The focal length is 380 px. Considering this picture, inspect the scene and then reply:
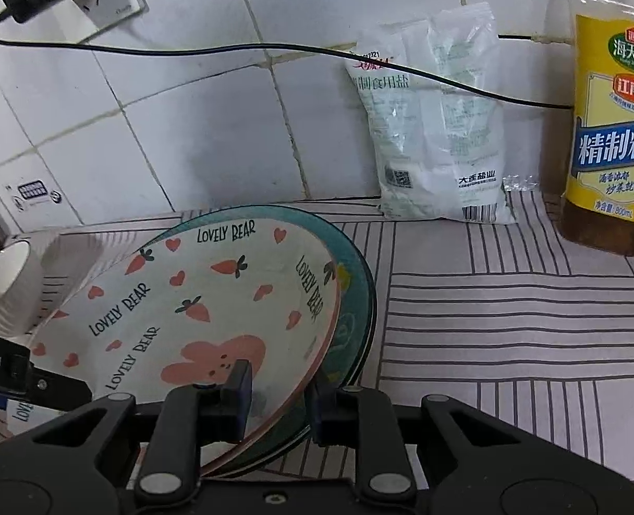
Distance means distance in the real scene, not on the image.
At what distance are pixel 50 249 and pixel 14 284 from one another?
149mm

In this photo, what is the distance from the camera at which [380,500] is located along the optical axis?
0.052 m

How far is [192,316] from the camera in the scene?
0.671ft

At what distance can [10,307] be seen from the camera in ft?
0.865

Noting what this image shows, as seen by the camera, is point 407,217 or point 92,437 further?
point 407,217

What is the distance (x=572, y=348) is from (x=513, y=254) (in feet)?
0.261

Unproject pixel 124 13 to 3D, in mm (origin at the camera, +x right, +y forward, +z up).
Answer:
(-143, 234, 196)

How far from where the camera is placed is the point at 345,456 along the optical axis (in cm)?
17.3

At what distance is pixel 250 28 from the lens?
246 millimetres

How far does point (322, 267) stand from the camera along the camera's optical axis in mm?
173

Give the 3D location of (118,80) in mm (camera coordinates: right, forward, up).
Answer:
(-169, 284, 161)

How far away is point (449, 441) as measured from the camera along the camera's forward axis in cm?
6.8

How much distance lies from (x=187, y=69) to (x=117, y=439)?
0.289 m

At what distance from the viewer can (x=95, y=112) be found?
12.27 inches

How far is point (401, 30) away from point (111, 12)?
0.220 metres

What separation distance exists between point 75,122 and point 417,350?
36.9 cm

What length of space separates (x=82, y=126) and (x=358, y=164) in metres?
0.272

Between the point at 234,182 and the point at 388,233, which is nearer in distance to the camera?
the point at 388,233

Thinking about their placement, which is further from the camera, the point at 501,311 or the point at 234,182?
the point at 234,182

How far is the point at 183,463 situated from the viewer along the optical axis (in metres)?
0.058

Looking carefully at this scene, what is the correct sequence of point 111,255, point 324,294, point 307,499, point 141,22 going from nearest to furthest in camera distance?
1. point 307,499
2. point 324,294
3. point 141,22
4. point 111,255

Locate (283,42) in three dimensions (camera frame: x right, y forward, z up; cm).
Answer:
(-2.0, 25.1, 15.7)

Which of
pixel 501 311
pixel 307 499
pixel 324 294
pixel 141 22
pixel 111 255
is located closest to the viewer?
pixel 307 499
